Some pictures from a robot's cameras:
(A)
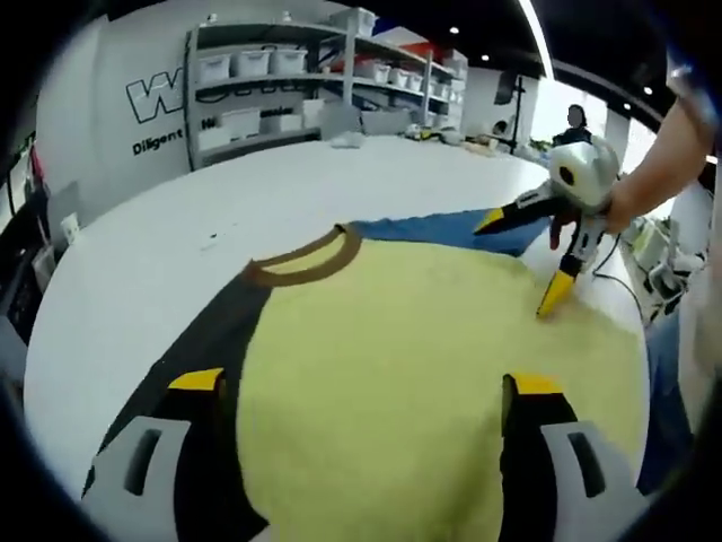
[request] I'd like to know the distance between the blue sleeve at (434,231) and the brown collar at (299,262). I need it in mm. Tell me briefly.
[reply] Looks like 180 mm.
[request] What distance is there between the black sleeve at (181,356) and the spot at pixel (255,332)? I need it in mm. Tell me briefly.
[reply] About 70 mm, straight-line.
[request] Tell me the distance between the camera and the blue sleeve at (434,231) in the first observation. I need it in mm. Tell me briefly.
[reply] It's about 308 mm away.
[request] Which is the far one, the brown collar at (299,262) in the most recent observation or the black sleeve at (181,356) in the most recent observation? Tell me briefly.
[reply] The brown collar.
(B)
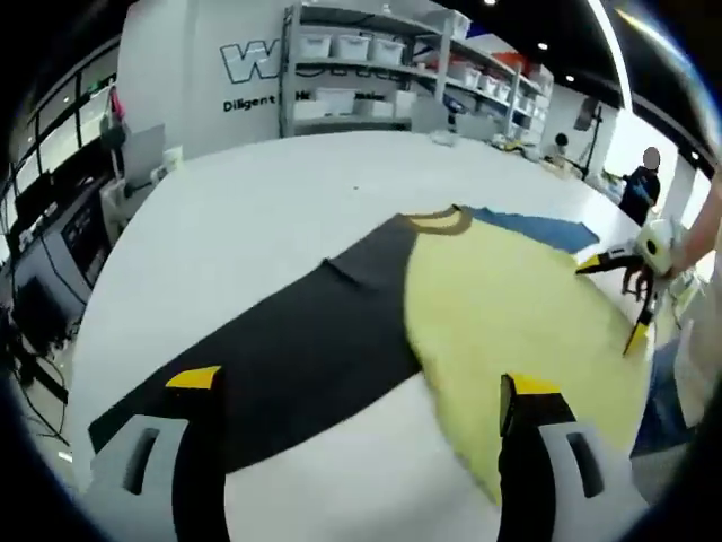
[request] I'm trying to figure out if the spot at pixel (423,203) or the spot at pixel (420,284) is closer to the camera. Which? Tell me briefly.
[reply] It's the spot at pixel (420,284).
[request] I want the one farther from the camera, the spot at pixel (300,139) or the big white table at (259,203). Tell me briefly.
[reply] Looks like the spot at pixel (300,139).
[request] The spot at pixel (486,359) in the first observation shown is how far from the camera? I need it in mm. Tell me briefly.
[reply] Roughly 158 mm from the viewpoint.
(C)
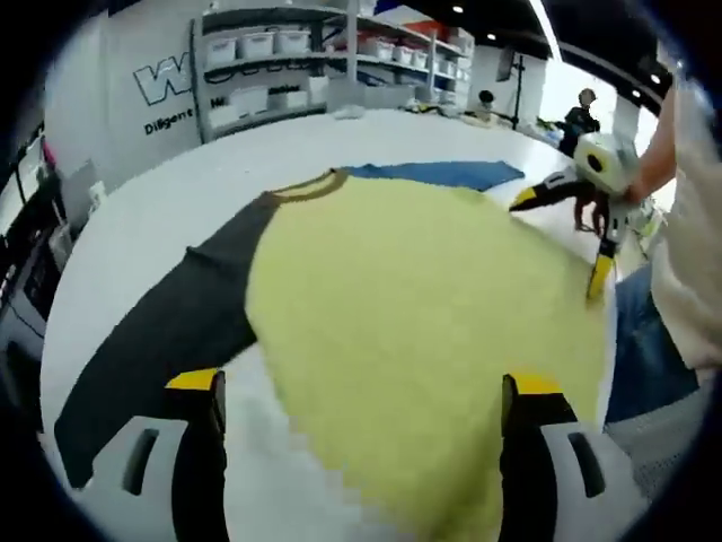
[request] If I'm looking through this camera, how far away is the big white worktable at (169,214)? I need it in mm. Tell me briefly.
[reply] 289 mm, roughly.
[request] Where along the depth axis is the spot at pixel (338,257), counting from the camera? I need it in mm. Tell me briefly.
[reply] That's 218 mm.
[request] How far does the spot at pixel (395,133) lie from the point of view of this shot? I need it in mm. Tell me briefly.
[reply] The depth is 633 mm.
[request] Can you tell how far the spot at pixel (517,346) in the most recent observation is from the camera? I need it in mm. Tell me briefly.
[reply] Looks like 156 mm.
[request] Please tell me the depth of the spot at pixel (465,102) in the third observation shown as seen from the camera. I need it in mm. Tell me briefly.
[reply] 3680 mm.
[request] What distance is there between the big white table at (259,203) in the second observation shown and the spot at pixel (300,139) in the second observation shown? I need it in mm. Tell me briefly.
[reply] I'd say 558 mm.
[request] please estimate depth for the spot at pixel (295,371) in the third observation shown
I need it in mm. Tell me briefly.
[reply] Maybe 142 mm.
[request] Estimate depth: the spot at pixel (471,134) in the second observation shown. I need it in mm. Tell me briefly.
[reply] 1250 mm from the camera.
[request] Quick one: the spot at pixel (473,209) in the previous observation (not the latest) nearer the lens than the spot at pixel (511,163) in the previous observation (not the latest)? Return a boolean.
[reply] true
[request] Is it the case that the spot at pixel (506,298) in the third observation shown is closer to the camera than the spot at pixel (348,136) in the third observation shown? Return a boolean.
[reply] true
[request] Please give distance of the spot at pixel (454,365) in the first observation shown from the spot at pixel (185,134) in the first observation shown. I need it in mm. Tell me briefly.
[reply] Roughly 2604 mm in a straight line.
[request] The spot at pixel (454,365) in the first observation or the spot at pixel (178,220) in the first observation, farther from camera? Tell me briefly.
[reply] It's the spot at pixel (178,220) in the first observation.
